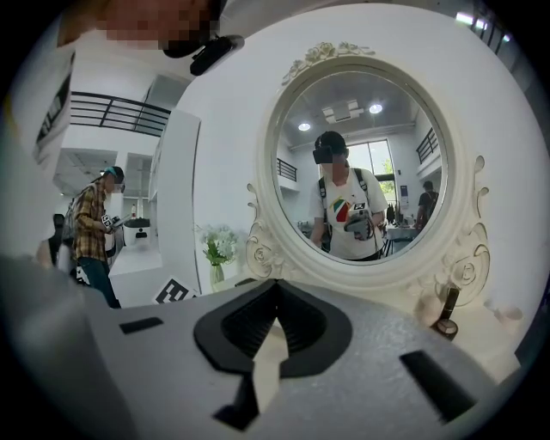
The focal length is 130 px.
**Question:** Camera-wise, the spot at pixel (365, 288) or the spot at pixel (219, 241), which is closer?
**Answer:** The spot at pixel (365, 288)

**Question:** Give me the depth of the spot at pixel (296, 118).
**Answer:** ~34.3 centimetres

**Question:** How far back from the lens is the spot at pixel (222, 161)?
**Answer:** ~55.3 centimetres

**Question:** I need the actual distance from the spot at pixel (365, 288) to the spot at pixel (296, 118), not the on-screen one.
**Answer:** ~49.0 centimetres

